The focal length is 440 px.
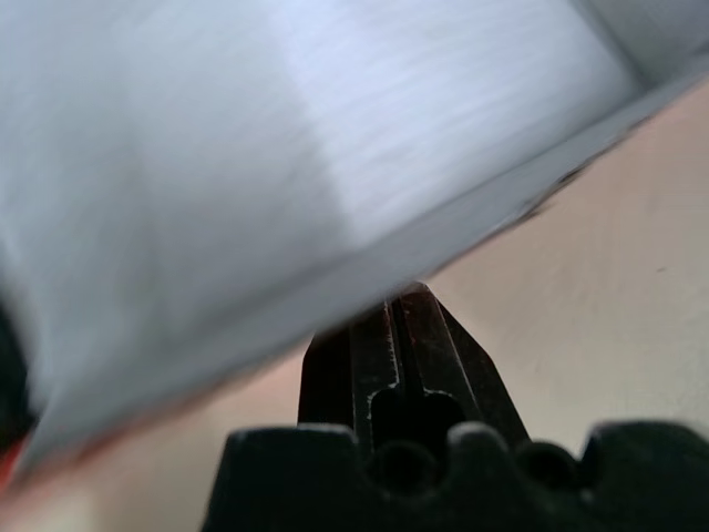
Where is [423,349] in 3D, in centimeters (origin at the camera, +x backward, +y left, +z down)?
(-7.0, -1.2, 1.4)

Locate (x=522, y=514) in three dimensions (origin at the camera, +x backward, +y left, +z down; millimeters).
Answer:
(-46, -19, 27)

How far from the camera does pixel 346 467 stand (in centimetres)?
5.3

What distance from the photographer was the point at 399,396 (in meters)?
0.06

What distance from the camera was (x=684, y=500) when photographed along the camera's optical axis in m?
0.05

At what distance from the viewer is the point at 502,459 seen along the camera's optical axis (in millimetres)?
53

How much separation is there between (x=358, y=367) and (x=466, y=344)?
2.0cm

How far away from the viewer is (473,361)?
0.07 meters

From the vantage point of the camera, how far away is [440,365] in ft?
0.22

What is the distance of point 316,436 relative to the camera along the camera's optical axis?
0.188 feet

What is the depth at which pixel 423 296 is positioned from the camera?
8.6 centimetres

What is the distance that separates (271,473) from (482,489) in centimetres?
2.5

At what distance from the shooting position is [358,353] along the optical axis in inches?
2.70

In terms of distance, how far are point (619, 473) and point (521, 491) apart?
12mm

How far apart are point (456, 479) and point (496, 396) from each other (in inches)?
0.70

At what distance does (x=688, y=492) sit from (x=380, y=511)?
34mm

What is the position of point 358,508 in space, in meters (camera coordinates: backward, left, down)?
(-0.048, -0.001, 0.027)
